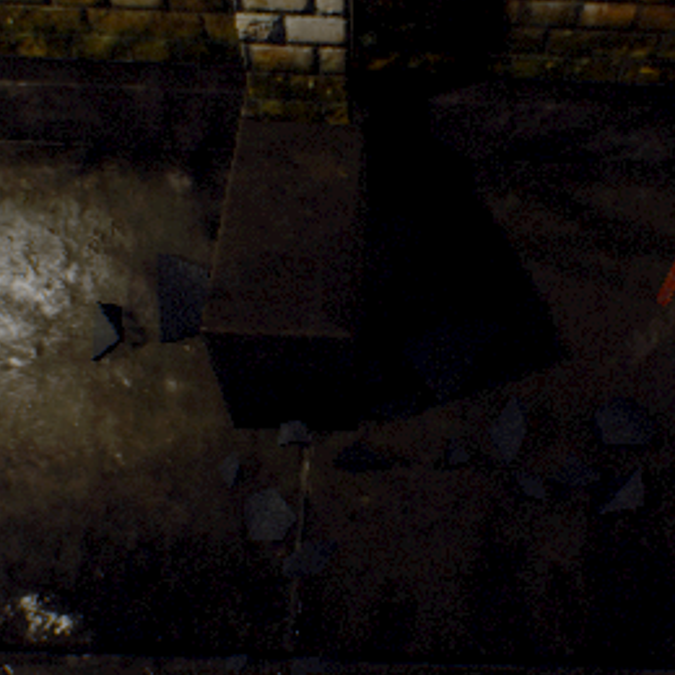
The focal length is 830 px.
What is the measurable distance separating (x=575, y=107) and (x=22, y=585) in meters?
1.97

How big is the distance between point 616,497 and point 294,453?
90 cm

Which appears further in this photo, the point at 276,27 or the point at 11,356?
the point at 11,356

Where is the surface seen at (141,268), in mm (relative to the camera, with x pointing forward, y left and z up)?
(2534, 566, 210)

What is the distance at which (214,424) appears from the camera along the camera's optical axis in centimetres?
243

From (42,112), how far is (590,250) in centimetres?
166

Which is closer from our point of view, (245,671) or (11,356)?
(245,671)

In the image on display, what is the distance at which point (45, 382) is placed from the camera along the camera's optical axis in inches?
98.6

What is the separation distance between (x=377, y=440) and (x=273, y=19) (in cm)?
115

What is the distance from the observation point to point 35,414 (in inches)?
97.4

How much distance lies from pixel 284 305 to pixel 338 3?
0.72 meters

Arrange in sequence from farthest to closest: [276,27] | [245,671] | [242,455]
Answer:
[242,455] > [245,671] > [276,27]

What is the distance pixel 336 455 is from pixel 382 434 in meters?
0.14

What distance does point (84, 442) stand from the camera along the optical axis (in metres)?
2.43

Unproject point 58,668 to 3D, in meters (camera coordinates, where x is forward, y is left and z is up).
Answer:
(2.25, 0.70, -0.84)

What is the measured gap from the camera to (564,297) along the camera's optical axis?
243 cm

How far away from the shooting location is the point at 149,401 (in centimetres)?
247

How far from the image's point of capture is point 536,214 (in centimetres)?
244

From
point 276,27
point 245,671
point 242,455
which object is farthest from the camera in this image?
point 242,455

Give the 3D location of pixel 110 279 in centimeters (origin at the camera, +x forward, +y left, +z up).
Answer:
(254, 66, 18)

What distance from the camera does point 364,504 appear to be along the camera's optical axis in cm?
232

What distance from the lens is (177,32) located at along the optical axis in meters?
2.33
